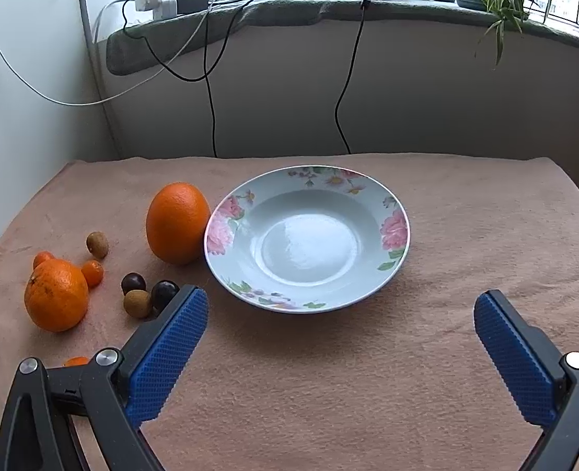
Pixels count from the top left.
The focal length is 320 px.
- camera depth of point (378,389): 195 mm
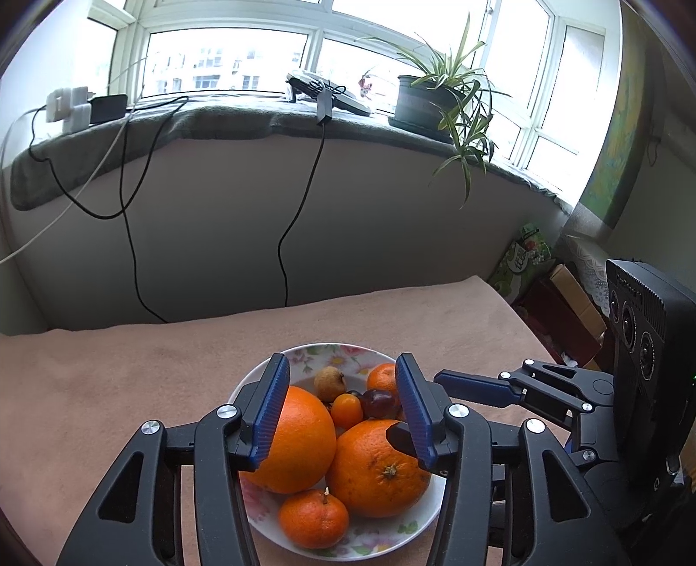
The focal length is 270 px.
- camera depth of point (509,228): 668 mm
